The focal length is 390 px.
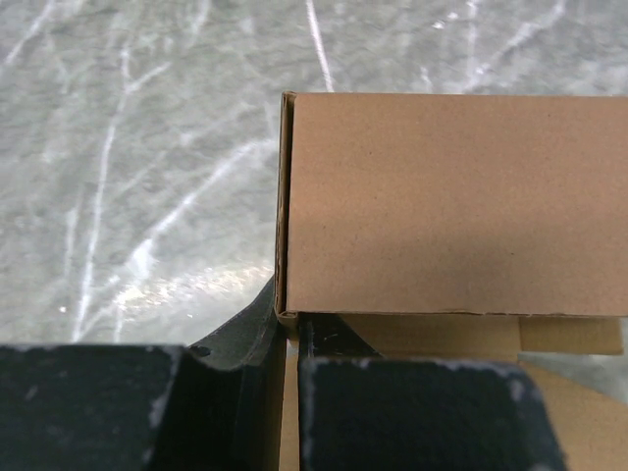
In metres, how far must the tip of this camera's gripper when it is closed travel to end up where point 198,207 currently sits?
0.08

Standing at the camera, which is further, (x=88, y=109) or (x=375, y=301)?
(x=88, y=109)

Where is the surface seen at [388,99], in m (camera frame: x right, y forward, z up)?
(0.020, 0.102, 0.037)

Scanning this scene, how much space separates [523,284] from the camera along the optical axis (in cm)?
8.6

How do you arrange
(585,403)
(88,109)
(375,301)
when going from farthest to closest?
(88,109) → (585,403) → (375,301)

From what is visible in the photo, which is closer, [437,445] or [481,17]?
[437,445]

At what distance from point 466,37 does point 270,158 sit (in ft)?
0.43

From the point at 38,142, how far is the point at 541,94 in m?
0.28

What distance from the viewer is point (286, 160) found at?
0.331ft

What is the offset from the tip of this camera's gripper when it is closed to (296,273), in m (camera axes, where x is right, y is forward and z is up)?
(0.002, -0.062, 0.010)

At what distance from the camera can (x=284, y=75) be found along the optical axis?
21.2 centimetres

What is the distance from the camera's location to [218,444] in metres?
0.04

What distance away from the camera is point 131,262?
195 mm

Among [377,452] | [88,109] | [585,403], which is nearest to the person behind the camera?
[377,452]

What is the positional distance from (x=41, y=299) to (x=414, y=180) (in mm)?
194

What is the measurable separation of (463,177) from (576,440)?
148 millimetres

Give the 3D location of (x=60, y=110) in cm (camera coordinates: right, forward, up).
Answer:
(-13.9, 20.9, 7.0)

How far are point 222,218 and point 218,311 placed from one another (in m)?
0.05

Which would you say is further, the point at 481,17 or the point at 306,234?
the point at 481,17

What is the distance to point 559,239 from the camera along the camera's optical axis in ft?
0.29

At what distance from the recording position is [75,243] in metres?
0.20

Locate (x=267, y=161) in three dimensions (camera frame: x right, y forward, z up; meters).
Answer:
(-0.024, 0.203, 0.040)

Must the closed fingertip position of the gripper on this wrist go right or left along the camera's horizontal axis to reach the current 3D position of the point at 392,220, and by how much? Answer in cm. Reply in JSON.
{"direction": "right", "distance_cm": 2.5}

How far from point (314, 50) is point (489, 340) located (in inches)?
7.00

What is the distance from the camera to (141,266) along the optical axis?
194mm

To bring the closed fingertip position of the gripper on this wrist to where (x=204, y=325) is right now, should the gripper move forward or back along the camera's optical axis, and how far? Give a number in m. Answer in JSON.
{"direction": "forward", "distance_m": 0.040}

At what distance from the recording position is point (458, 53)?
0.21 meters
